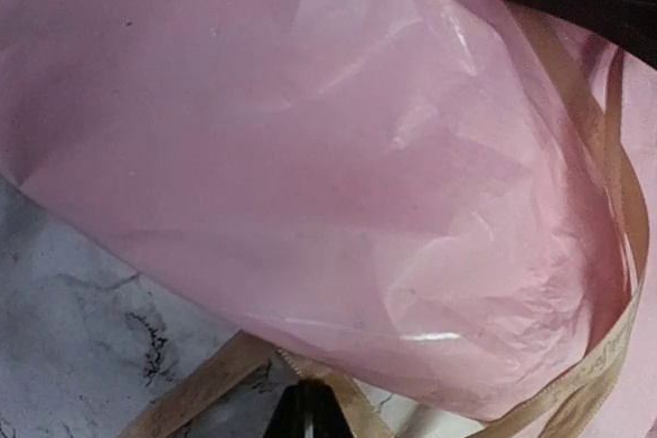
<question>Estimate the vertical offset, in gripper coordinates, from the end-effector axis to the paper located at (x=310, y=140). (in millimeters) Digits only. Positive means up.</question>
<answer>65</answer>
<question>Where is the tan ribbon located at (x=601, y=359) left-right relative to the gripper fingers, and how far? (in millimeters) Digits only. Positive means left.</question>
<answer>-100</answer>
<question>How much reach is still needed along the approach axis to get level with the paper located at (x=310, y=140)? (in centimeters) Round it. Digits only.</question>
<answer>2</answer>
